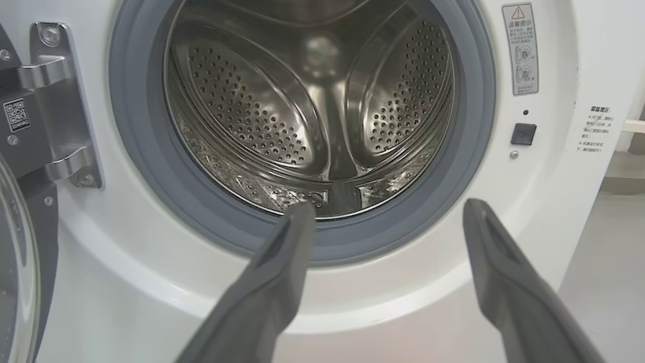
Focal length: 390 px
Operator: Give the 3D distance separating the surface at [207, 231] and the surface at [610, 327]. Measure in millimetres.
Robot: ~811 millimetres
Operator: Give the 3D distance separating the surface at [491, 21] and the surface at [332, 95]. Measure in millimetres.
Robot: ~378 millimetres
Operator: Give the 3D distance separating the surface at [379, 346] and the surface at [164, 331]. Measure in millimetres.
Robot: ~234 millimetres
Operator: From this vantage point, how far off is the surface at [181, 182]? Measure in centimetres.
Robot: ~38.7 centimetres
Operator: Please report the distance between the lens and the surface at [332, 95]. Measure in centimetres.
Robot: ~65.6 centimetres
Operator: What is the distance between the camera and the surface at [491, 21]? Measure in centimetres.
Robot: ~29.9 centimetres
